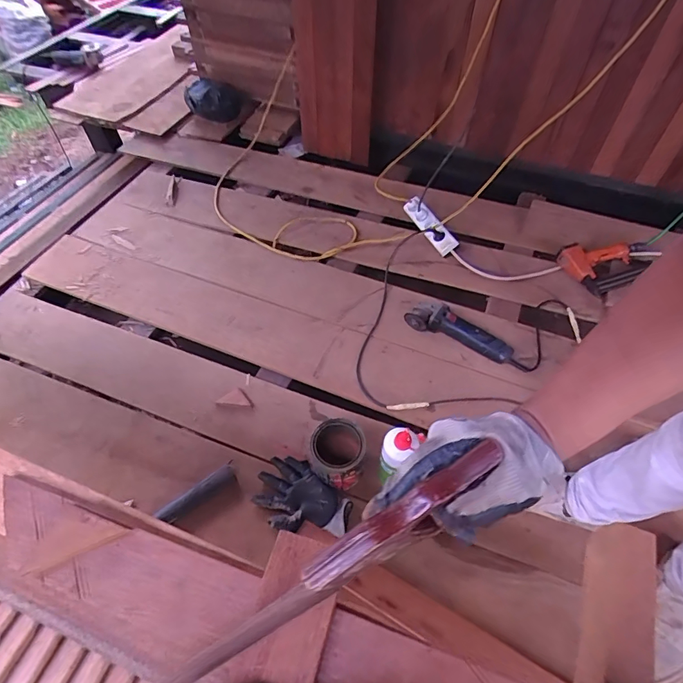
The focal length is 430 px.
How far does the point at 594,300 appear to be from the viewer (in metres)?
1.203

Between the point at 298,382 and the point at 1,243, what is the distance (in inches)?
50.10

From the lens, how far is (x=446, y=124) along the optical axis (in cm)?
140.1

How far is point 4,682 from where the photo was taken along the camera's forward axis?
1.164ft

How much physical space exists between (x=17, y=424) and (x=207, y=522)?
19.65 inches

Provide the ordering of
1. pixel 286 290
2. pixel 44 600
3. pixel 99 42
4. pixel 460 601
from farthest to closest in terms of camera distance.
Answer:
1. pixel 99 42
2. pixel 286 290
3. pixel 460 601
4. pixel 44 600

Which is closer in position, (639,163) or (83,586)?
(83,586)

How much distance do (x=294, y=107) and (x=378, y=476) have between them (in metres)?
1.332

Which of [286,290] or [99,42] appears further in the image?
[99,42]

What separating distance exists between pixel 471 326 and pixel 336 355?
1.165ft

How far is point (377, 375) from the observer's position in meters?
1.086

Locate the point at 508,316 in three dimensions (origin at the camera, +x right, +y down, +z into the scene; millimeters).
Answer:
(466, -71, 1205)

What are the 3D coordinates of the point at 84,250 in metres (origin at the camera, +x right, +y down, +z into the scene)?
(-0.739, -0.262, 1.242)

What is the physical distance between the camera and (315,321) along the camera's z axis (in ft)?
3.882

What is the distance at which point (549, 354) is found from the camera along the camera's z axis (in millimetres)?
1107

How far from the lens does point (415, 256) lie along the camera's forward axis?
129.2 centimetres

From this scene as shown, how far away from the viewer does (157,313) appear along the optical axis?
1.148 m

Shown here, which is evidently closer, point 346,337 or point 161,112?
point 346,337

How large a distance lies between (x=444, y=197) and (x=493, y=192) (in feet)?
0.633

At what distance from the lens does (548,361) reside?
109.6 cm

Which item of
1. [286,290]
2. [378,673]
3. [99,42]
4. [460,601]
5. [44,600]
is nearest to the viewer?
[378,673]

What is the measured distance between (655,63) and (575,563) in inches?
47.32

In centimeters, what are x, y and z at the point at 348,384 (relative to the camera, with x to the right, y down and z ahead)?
(1.8, 10.7, 107.6)
